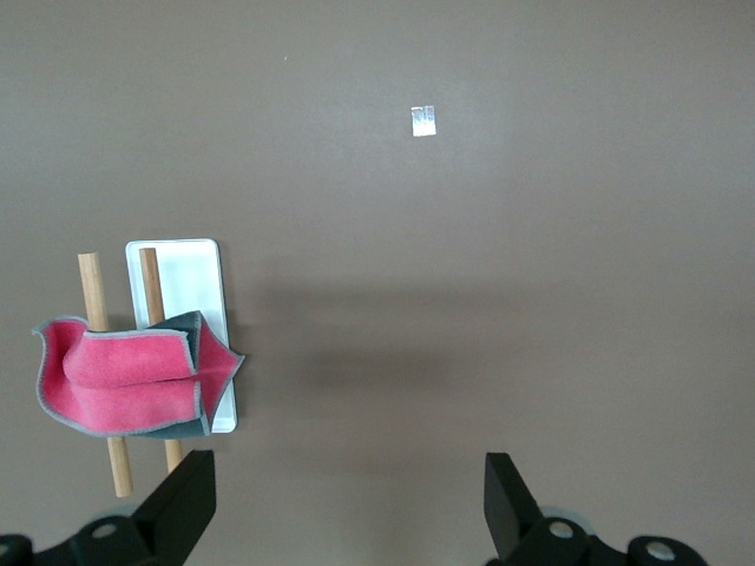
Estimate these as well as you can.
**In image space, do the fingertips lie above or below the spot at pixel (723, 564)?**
In the photo, the fingertips are above the spot at pixel (723, 564).

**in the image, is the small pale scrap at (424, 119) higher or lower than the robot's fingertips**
The small pale scrap at (424, 119) is higher in the image.

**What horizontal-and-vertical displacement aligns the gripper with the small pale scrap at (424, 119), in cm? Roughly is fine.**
6 centimeters to the right and 21 centimeters up, roughly.

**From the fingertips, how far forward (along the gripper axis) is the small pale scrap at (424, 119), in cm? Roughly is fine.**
Approx. 35 centimeters.

